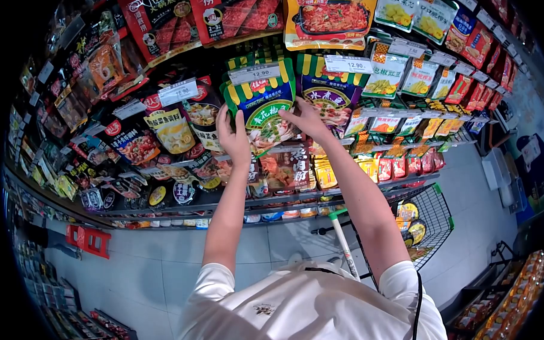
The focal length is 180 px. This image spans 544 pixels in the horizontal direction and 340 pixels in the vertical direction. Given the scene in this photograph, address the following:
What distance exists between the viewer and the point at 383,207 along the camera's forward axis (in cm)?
30.9

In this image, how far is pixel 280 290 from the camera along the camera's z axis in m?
0.32

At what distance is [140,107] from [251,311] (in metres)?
0.50

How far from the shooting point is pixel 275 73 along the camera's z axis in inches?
13.26

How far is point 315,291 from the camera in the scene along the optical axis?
1.029 feet

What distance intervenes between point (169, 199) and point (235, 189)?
991 mm

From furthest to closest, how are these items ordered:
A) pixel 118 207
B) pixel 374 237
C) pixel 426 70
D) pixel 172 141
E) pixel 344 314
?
pixel 118 207 → pixel 172 141 → pixel 426 70 → pixel 374 237 → pixel 344 314

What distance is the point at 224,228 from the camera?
0.43 meters

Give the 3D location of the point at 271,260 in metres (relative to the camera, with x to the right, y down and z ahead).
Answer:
(-0.014, 0.881, 1.641)

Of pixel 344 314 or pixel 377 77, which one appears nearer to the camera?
pixel 344 314

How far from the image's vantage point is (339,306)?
0.735 ft

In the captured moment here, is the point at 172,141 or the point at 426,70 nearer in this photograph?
the point at 426,70

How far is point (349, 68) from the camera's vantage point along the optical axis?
0.29 metres

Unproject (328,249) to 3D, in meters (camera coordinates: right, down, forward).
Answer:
(0.537, 0.771, 1.600)

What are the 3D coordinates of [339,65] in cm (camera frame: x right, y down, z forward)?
(12.5, -20.3, 29.5)

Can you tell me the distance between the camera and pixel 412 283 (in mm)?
181

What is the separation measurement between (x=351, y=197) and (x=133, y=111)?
0.57m

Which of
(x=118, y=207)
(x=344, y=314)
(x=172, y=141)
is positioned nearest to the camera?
(x=344, y=314)

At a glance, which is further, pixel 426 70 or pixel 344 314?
pixel 426 70

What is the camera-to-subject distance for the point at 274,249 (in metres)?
1.70

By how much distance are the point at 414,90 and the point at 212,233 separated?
2.344 feet

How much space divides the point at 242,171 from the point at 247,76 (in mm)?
221

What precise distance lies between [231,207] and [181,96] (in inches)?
11.28
